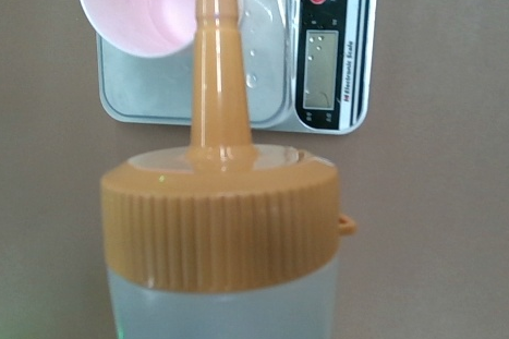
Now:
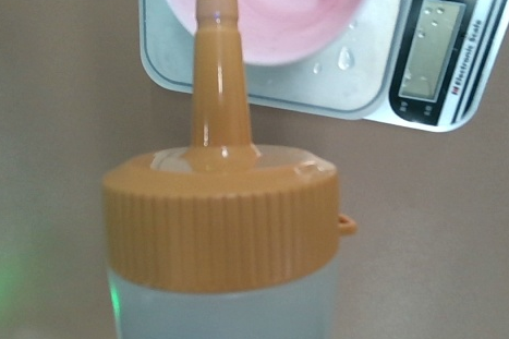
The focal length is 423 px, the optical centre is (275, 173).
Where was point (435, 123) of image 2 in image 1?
[337, 127]
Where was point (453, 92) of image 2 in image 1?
[345, 99]
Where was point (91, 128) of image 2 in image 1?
[68, 173]
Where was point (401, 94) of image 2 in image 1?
[305, 106]
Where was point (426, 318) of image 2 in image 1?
[380, 329]
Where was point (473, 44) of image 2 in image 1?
[351, 59]
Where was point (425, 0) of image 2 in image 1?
[308, 31]
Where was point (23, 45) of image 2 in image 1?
[17, 109]
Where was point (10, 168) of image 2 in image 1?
[1, 219]
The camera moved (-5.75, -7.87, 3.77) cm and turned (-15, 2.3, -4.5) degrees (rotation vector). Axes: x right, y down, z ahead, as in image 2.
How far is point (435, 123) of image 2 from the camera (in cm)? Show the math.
In image 1: (337, 127)
Lens distortion: small
Without the rotation = (337, 127) rotated by (15, -2.3, 4.5) degrees = (331, 14)
Disparity in y = 14 − 123 = -109 px
Pixels from centre = 14 − 173 = -159 px
Depth = (focal length × move down − pixels from centre × move ahead) / disparity = (423 × (-7.87) − (-159) × 3.77) / (-109) = (-3329.01 − (-599.43)) / (-109) = -2729.58 / (-109) = 25.0 cm
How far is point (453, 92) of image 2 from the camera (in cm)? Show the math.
In image 1: (345, 99)
Lens distortion: small
Without the rotation = (345, 99) rotated by (15, -2.3, 4.5) degrees = (343, -17)
Disparity in x = 343 − 453 = -110 px
Pixels from centre = 343 − 275 = 68 px
Depth = (focal length × move right − pixels from centre × move ahead) / disparity = (423 × (-5.75) − 68 × 3.77) / (-110) = (-2432.25 − 256.36) / (-110) = -2688.61 / (-110) = 24.4 cm
